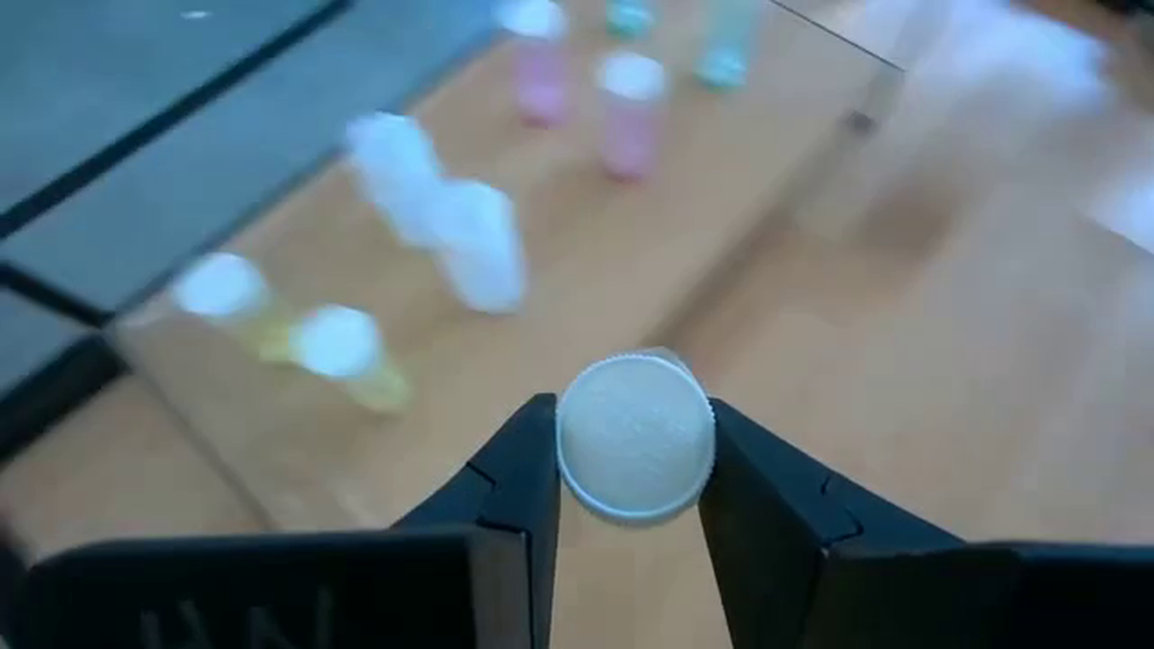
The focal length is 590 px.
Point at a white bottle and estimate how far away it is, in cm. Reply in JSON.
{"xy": [633, 438], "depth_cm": 9.3}
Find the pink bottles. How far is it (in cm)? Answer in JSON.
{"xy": [628, 110], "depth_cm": 26.3}
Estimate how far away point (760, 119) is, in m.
0.326
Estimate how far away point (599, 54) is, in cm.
34.5
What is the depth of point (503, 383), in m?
0.266
